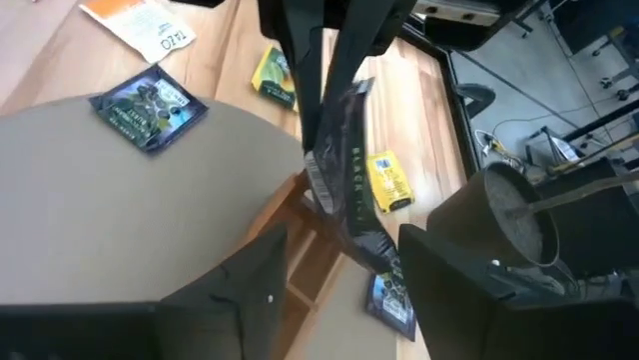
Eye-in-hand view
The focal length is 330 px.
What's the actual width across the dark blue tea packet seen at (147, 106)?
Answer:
2.6 inches
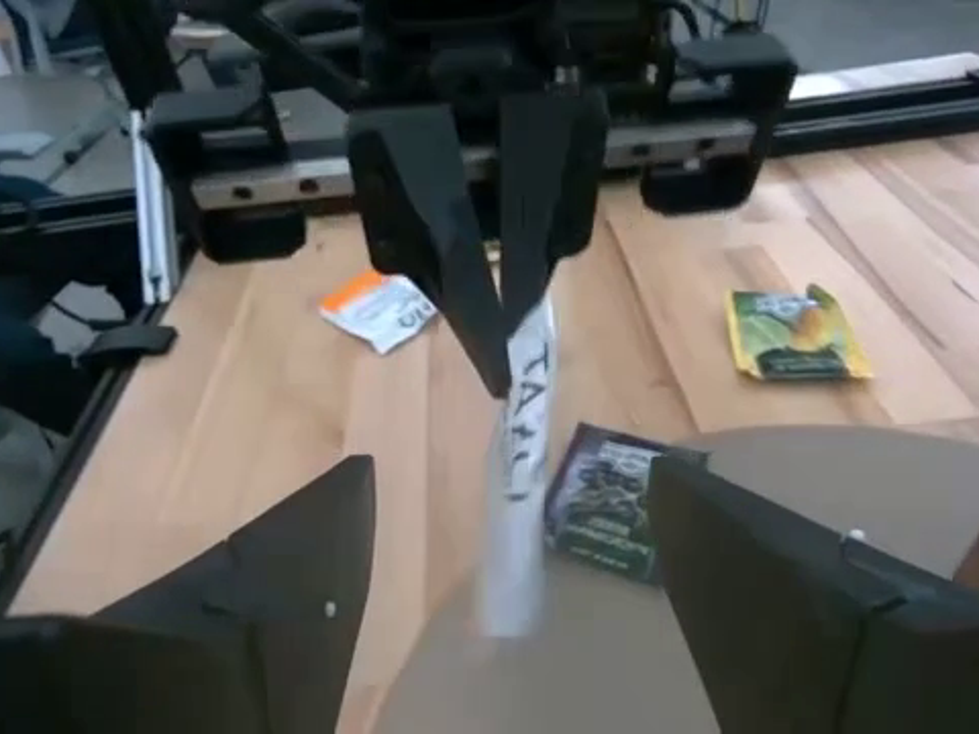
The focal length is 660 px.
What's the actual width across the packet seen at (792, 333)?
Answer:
2.5 inches
